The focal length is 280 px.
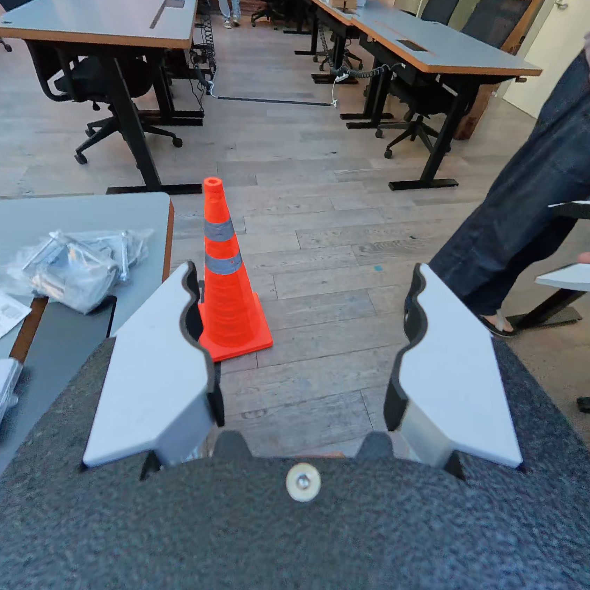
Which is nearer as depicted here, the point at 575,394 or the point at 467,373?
the point at 467,373

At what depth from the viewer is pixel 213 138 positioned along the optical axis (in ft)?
7.66

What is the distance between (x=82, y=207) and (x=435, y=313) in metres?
0.69

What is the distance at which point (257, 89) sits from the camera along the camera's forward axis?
10.143 feet

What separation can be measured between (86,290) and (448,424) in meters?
0.50

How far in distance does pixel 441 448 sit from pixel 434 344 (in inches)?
1.21

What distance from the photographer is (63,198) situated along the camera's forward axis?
57.9 cm

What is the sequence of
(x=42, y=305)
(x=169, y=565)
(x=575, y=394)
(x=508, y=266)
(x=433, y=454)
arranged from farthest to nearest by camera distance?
(x=575, y=394) > (x=508, y=266) > (x=42, y=305) > (x=433, y=454) > (x=169, y=565)

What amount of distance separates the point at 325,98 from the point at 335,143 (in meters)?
1.09

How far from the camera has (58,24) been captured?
1.19 m

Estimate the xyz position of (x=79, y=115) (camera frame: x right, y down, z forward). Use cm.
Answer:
(-180.5, -151.8, 241.4)

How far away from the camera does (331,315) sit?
1355mm

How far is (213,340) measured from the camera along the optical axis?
1170 mm

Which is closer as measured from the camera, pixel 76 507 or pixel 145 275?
pixel 76 507

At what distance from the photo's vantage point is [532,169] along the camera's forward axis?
742mm

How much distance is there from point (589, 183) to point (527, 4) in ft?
6.30

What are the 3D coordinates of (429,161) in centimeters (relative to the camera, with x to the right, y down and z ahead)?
(96.2, -94.9, 193.7)

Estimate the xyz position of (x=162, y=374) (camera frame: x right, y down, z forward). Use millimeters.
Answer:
(-35, 21, 77)

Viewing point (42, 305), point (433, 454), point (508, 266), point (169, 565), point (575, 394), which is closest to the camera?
point (169, 565)

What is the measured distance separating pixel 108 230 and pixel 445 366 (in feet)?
2.01

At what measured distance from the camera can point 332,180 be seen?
81.88 inches

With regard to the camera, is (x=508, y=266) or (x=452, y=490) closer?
(x=452, y=490)

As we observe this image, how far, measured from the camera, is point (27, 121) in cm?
230.3
